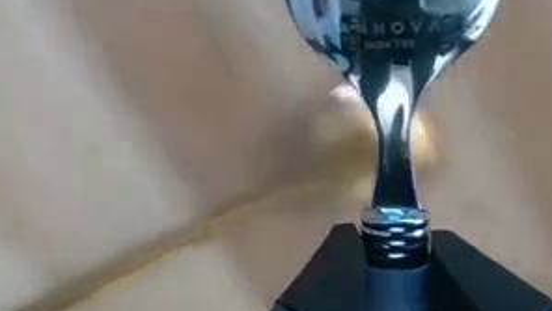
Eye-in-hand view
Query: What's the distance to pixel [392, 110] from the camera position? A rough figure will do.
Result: About 91mm from the camera.
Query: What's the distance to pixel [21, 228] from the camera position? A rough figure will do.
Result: About 201mm from the camera.
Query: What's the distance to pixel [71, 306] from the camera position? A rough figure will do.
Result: About 207mm from the camera.
